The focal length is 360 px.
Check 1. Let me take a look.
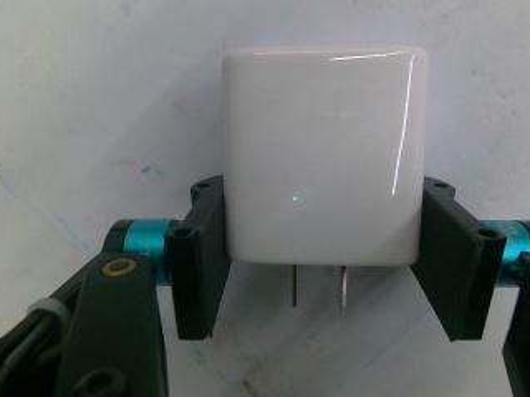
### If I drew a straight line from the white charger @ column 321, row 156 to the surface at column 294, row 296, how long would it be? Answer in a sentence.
It's about 5.2 cm.

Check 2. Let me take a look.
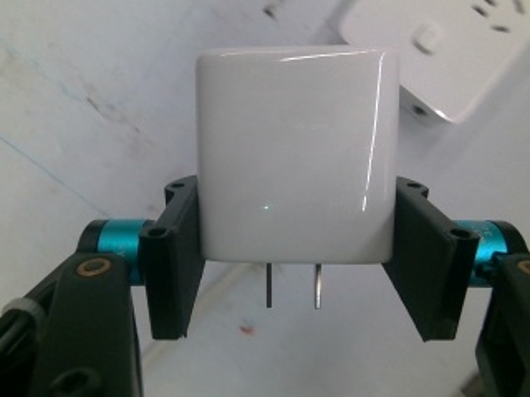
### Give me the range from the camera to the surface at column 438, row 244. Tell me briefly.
About 7.7 cm.

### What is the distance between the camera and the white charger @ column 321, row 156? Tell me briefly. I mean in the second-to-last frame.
About 7.4 cm from the camera.

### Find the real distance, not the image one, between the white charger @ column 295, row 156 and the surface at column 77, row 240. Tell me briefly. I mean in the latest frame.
20.8 cm or so.

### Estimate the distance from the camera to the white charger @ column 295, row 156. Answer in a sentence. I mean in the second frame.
The white charger @ column 295, row 156 sits about 9.1 cm away.

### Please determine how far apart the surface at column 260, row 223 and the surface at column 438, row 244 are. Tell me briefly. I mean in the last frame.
roughly 4.2 cm

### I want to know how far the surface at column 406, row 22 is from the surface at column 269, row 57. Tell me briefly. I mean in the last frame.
Around 13.8 cm.

